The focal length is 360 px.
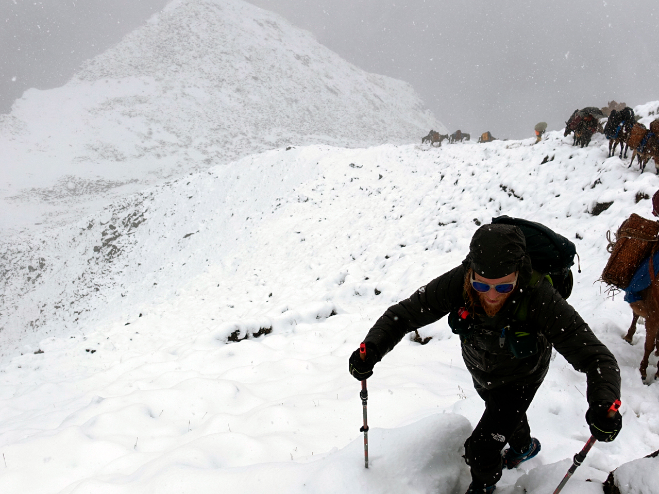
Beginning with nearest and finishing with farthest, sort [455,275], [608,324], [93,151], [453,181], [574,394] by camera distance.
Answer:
[455,275] < [574,394] < [608,324] < [453,181] < [93,151]

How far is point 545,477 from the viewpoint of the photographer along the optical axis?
2.16 metres

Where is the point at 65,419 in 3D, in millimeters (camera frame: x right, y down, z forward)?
(-3603, 2377, 5184)

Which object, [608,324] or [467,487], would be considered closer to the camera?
[467,487]

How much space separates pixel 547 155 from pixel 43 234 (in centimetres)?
3017

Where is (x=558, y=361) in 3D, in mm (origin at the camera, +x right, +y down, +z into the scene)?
(2749, 1367, 4019)

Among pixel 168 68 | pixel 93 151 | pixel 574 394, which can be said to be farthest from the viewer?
pixel 168 68

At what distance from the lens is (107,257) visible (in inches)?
824

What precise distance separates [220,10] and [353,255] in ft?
283

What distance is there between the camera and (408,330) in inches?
94.2

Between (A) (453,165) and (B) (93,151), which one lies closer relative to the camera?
(A) (453,165)

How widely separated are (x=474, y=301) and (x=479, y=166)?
13.4 m

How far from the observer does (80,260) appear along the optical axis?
21.9 metres

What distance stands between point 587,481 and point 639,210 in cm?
710

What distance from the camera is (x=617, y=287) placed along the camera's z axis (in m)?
3.57

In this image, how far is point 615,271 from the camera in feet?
11.5

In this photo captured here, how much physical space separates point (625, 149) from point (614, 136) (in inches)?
17.5

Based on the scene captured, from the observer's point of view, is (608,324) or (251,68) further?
(251,68)

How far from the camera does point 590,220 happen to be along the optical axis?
776 centimetres

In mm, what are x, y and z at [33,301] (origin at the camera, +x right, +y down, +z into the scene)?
(-15837, 2977, 20616)

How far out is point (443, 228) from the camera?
1075cm

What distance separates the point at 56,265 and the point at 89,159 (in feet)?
84.4

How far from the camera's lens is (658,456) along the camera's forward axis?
1.71 m
